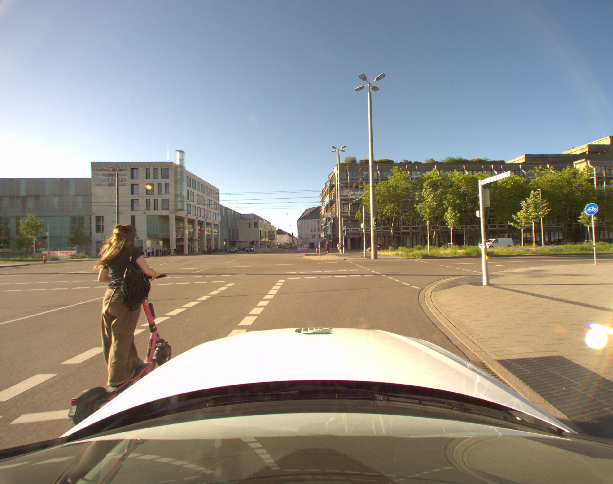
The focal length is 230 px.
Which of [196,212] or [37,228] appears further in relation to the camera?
[196,212]

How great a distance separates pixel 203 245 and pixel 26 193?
122 ft

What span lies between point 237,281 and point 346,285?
438 centimetres

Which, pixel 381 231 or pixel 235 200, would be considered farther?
pixel 381 231

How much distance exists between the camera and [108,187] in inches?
2007

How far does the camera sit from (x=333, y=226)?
201 ft

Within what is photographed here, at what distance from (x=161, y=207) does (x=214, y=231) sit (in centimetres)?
2257

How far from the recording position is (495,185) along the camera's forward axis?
43.7 meters

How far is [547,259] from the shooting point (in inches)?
630

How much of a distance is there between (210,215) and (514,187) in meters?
75.6

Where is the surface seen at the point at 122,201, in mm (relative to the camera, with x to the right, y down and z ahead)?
(-41879, -8619, 51136)

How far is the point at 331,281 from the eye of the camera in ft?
29.0

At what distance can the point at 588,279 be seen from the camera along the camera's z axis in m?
7.90

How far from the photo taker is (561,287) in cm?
690

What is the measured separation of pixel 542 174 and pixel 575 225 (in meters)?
24.2

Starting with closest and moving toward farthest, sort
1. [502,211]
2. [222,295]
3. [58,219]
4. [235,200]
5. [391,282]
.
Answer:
[222,295] → [391,282] → [235,200] → [502,211] → [58,219]

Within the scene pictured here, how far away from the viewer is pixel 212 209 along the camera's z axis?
238 ft

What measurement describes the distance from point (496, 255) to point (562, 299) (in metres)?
15.8

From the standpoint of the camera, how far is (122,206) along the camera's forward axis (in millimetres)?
51108

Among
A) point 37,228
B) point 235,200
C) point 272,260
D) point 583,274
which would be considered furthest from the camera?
point 37,228

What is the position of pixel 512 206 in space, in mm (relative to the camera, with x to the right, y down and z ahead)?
(39535, -6647, 45024)

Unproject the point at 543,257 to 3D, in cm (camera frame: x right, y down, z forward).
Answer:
(1767, 126, 1745)
